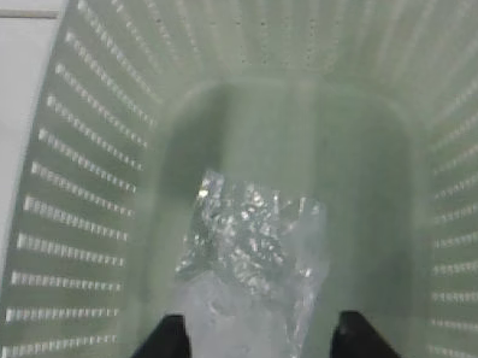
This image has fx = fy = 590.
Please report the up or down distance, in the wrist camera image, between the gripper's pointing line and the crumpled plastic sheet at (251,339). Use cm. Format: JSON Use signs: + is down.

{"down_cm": 8.4}

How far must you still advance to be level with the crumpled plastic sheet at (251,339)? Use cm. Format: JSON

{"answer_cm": 10.8}

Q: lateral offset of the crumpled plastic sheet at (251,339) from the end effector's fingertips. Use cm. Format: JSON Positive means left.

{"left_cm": 0.1}

